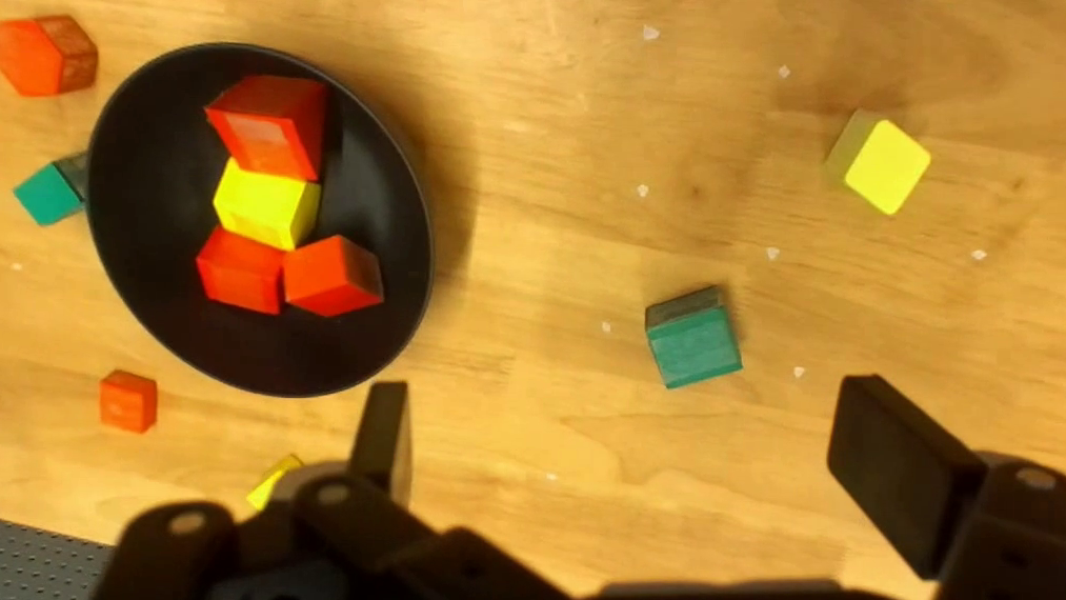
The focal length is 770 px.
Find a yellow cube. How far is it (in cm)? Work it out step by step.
Location: (884, 165)
Endpoints: (840, 134), (914, 186)
Span in pixels = √((914 - 840)² + (186 - 134)²) = 90 px
Real span ≈ 4.0 cm
Depth = focal length × real span / span in pixels = 770 × 4.0 / 90 = 34.2 cm
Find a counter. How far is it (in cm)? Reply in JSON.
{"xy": [535, 431], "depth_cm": 46.0}
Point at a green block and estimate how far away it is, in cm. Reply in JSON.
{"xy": [48, 193], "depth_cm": 41.4}
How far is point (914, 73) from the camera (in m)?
0.338
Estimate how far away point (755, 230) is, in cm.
38.2
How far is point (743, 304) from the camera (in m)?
0.400
